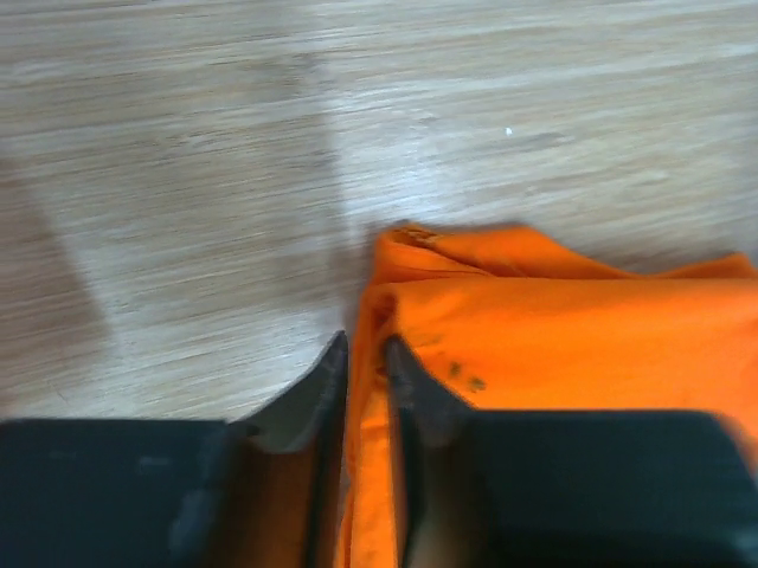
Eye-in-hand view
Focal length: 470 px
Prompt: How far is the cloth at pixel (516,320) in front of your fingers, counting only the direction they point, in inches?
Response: 0.7 in.

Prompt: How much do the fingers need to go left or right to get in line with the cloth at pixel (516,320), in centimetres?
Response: Right by 5.4 cm.

